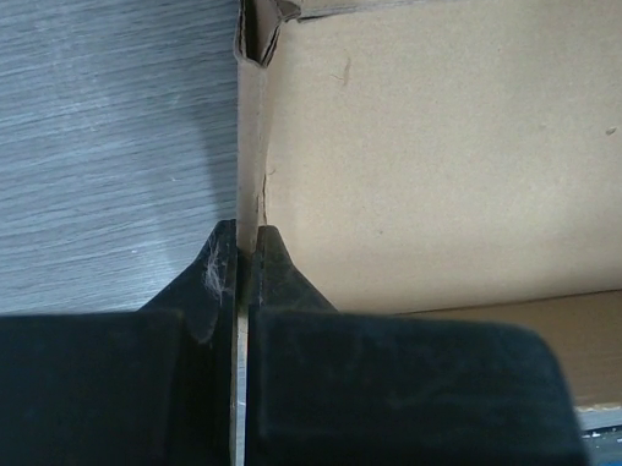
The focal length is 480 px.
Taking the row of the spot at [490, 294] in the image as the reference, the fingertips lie above it.
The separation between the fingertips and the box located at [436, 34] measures 3.5 inches.
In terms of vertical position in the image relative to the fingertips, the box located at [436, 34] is further up.
